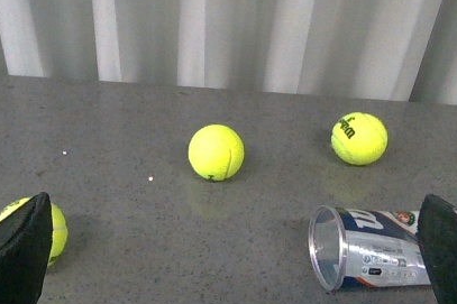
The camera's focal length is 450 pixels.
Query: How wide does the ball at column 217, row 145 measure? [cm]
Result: 6.6 cm
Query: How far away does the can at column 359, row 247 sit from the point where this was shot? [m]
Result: 0.390 m
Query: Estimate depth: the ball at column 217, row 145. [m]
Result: 0.525 m
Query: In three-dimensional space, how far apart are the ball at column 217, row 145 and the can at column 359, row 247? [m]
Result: 0.196 m
